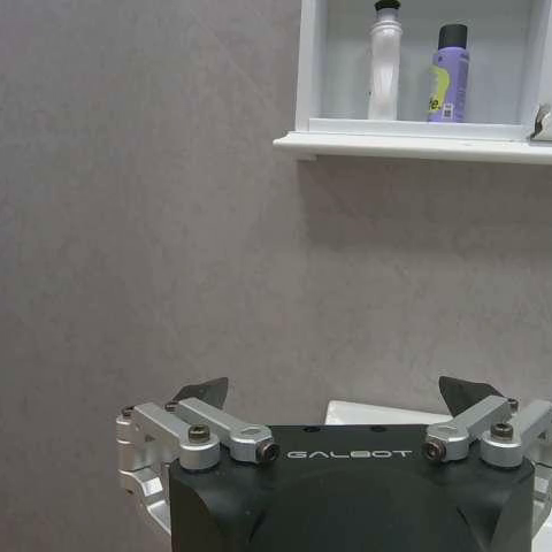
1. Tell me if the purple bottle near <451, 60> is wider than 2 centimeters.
yes
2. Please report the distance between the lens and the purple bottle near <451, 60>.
54.3 centimeters
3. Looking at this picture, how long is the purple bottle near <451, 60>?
11.6 centimeters
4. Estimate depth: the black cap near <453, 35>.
54.0 centimeters
